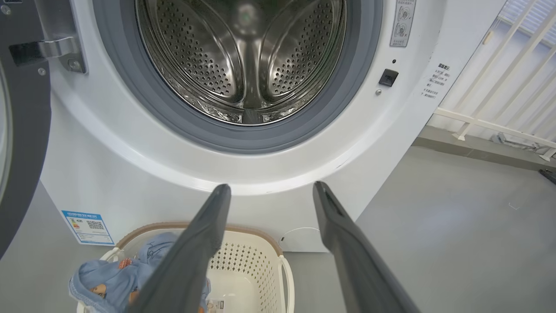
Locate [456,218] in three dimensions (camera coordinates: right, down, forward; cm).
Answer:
(69.9, 25.6, 79.9)

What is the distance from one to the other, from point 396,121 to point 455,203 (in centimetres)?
85.2

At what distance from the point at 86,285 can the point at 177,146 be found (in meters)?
0.204

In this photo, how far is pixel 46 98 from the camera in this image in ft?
0.665

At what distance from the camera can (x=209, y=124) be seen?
324mm

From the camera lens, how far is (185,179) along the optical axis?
34.6 cm

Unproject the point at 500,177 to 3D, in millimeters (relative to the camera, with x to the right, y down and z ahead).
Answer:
(1276, 141, 1148)

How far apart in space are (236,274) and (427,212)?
2.425ft

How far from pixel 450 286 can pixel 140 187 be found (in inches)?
31.11

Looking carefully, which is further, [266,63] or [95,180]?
[266,63]

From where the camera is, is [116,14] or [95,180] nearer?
[116,14]

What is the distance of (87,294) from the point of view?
249mm

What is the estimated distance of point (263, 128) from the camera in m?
0.346

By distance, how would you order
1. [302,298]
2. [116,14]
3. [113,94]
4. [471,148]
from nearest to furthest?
[116,14], [113,94], [302,298], [471,148]

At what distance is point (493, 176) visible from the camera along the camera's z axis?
1.132m

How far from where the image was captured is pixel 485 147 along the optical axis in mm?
1224

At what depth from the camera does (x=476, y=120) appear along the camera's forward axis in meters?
1.173

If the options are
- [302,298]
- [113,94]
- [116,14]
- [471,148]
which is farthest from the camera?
[471,148]

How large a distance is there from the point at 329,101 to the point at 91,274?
391 millimetres

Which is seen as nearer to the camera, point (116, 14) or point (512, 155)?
point (116, 14)

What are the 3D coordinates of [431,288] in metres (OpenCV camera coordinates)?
(0.410, 0.357, 0.540)

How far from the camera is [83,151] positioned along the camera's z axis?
0.283m

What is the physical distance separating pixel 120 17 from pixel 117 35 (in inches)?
0.73
